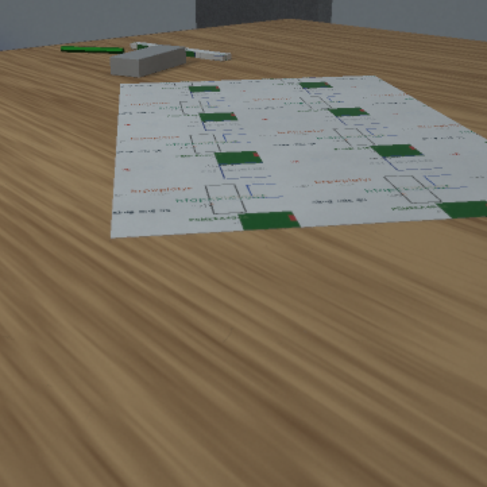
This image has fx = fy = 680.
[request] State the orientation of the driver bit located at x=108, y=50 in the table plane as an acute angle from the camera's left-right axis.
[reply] ~12°
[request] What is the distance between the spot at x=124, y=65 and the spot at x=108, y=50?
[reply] ~122 millimeters
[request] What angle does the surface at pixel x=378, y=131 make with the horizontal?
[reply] ~0°
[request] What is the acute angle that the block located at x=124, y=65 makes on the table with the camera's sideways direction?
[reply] ~63°
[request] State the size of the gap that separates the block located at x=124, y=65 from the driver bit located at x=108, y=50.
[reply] ~57 millimeters
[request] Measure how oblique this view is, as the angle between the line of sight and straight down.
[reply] ~65°
